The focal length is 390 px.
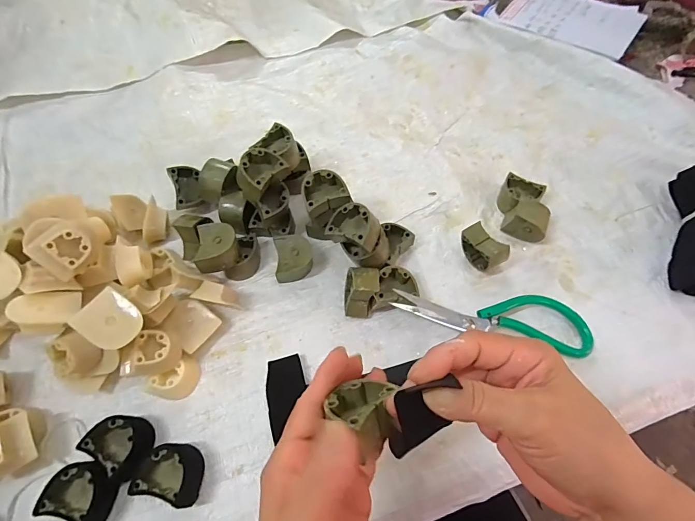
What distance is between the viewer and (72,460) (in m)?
0.335

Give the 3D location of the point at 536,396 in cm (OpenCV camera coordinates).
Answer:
(9.6, 6.9, 19.7)

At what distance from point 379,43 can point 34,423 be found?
631 millimetres

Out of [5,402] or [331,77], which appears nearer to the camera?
[5,402]

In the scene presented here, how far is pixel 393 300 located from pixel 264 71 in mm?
424

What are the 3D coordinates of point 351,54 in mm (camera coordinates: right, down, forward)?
(6, -311, 586)

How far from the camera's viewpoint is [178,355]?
37.0 centimetres

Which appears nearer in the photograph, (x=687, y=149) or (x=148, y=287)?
(x=148, y=287)

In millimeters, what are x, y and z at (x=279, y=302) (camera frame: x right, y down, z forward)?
(-71, 44, 408)

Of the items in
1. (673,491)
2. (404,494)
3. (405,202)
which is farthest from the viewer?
(405,202)

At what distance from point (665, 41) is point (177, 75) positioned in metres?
0.745

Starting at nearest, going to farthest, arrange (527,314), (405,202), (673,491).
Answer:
(673,491) → (527,314) → (405,202)

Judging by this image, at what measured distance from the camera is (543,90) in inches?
21.89

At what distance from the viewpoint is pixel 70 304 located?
0.339 meters

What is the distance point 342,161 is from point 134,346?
0.313m

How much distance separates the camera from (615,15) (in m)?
0.589

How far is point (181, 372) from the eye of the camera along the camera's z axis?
1.175 feet

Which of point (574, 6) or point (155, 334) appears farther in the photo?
point (574, 6)

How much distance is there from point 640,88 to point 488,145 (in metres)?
0.213

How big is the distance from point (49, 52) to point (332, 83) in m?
0.447

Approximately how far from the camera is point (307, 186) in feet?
1.275

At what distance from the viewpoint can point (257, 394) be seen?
364mm

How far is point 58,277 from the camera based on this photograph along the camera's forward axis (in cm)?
34.1
